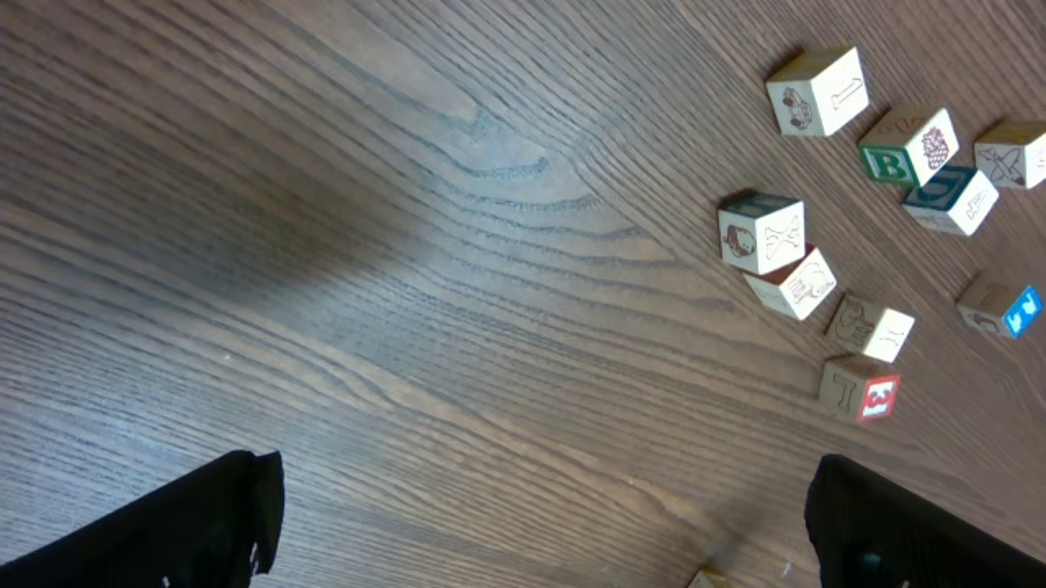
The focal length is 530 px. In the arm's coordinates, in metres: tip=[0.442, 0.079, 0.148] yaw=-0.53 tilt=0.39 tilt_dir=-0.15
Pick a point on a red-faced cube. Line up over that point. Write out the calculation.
Red-faced cube: pixel (858, 381)
Spot straight below the gripper: (398, 270)
Offset right in the picture ≈ 0.273 m
Offset up in the picture ≈ -0.089 m
Picture right, in the arm's axes = (cos(yaw), sin(yaw)) = (cos(-0.53), sin(-0.53)) = (0.863, -0.506)
Picture up, in the arm's axes = (-sin(yaw), cos(yaw)) = (0.506, 0.863)
Move = offset right × picture right + offset up × picture up = 0.273 × (0.863, -0.506) + (-0.089) × (0.506, 0.863) = (0.191, -0.215) m
Goal = tip + move = (0.442, 0.079) + (0.191, -0.215) = (0.633, -0.136) m
Length of the move = √(0.191² + (-0.215)²) = 0.288 m
Already lined up (within 0.02 m)? 0.288 ≥ 0.02, so no
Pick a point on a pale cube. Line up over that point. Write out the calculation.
Pale cube: pixel (909, 146)
Spot straight below the gripper: (398, 270)
Offset right in the picture ≈ 0.261 m
Offset up in the picture ≈ 0.053 m
Picture right, in the arm's axes = (cos(yaw), sin(yaw)) = (cos(-0.53), sin(-0.53)) = (0.863, -0.506)
Picture up, in the arm's axes = (-sin(yaw), cos(yaw)) = (0.506, 0.863)
Move = offset right × picture right + offset up × picture up = 0.261 × (0.863, -0.506) + 0.053 × (0.506, 0.863) = (0.252, -0.086) m
Goal = tip + move = (0.442, 0.079) + (0.252, -0.086) = (0.694, -0.007) m
Length of the move = √(0.252² + (-0.086)²) = 0.266 m
Already lined up (within 0.02 m)? 0.266 ≥ 0.02, so no
